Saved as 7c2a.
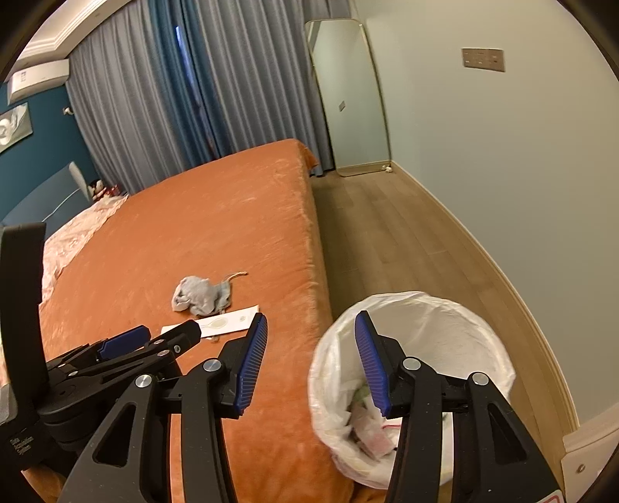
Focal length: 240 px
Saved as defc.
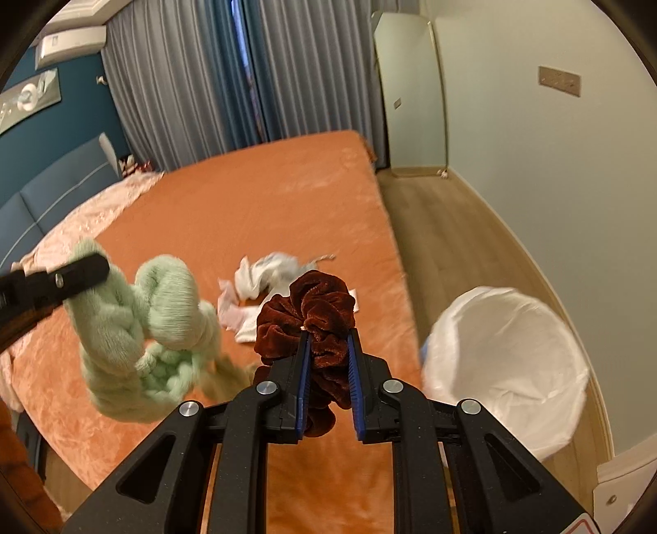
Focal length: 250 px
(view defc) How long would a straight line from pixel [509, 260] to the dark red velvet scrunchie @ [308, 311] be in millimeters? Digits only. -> 1345
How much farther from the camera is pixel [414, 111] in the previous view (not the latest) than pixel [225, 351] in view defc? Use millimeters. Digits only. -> 849
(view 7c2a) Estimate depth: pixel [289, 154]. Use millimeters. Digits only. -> 1113
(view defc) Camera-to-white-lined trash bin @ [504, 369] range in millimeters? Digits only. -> 373
